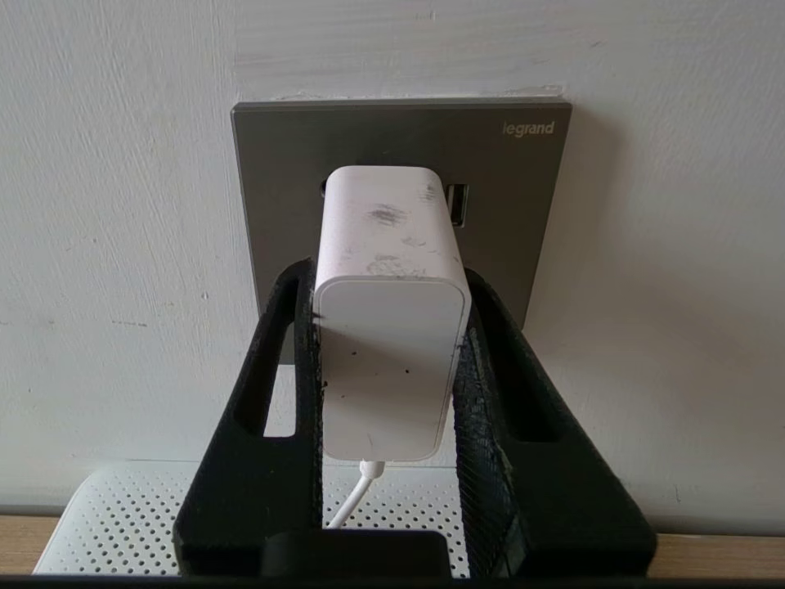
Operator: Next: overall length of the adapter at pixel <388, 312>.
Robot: 7.2 cm.
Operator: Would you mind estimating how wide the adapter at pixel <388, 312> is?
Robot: 3.0 cm.
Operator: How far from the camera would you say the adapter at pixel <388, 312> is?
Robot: 10.3 cm.
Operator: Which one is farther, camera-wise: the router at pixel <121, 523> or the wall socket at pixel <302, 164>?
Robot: The router.
